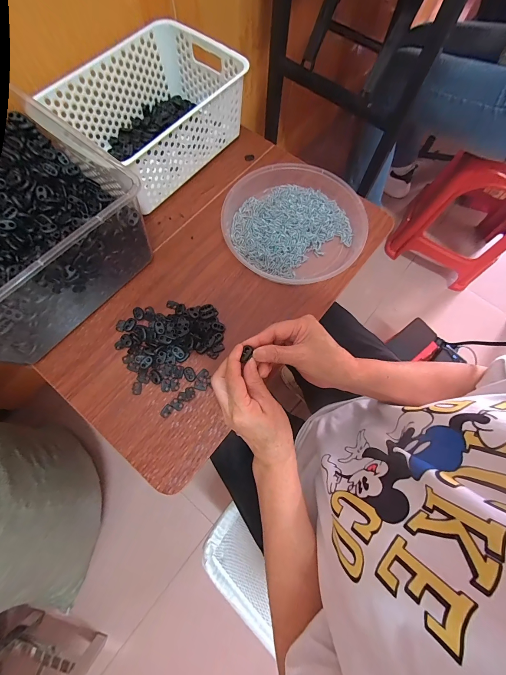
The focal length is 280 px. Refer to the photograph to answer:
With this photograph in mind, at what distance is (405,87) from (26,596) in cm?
162.4

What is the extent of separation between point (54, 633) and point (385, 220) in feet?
4.001

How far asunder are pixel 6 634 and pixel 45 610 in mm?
79

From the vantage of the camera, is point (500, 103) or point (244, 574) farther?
point (500, 103)

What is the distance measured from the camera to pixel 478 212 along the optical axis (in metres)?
1.178

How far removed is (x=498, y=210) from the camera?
3.509 ft

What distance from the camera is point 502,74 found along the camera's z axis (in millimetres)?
624

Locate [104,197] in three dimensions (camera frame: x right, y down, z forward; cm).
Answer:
(-21.1, -19.8, 39.5)

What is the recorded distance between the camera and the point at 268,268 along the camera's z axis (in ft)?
1.500

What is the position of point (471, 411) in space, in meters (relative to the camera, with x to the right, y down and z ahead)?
(0.187, 0.063, 0.238)

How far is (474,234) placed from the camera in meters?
1.157

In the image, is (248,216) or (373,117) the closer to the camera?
(248,216)

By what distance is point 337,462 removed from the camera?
0.325 meters

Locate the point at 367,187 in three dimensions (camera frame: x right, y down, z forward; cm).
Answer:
(40.0, -52.5, 97.2)

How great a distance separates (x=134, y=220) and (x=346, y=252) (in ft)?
1.113

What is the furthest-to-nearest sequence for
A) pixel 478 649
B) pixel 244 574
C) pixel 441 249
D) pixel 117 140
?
pixel 441 249
pixel 117 140
pixel 244 574
pixel 478 649

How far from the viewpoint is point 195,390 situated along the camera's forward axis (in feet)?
1.298

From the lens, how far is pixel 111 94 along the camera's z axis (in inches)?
19.45

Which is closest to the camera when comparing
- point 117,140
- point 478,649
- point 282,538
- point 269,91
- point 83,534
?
point 478,649

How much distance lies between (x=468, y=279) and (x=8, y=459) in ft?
4.530

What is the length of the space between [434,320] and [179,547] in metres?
1.197

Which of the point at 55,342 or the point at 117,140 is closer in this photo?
the point at 55,342

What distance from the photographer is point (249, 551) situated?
501 mm
